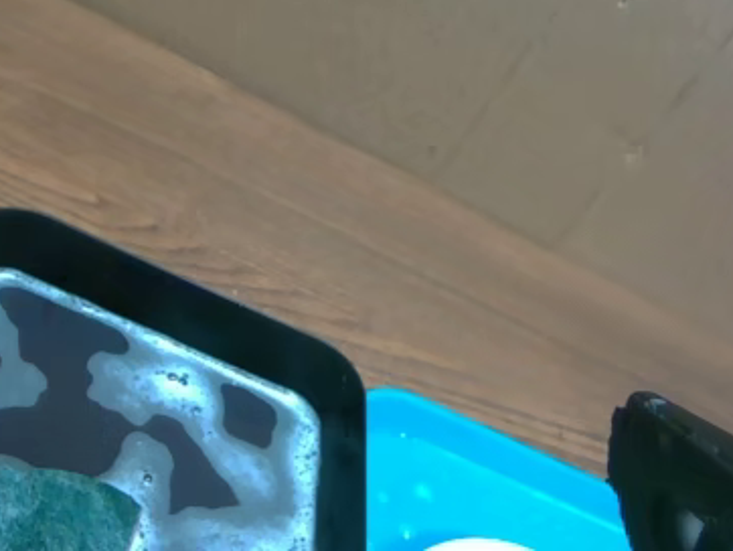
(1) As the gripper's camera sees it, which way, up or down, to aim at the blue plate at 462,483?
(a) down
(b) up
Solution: (a)
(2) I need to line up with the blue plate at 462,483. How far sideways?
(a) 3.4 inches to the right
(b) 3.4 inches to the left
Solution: (a)
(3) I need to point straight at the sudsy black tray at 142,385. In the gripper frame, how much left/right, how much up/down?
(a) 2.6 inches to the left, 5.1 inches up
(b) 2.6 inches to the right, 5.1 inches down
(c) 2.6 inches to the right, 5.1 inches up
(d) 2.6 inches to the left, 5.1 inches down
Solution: (d)
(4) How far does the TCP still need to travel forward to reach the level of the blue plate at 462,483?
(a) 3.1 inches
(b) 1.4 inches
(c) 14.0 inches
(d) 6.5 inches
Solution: (d)
